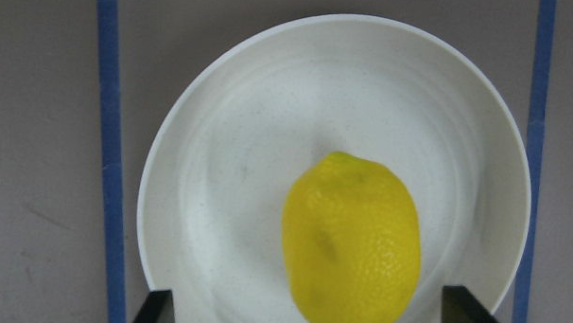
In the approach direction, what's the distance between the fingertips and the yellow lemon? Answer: 2.0 centimeters.
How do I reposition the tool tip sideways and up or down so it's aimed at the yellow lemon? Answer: Right by 2.0 centimeters; up by 1.3 centimeters.
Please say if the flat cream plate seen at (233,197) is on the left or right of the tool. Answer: Left.
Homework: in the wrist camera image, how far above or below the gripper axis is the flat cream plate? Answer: Up by 1.8 centimeters.
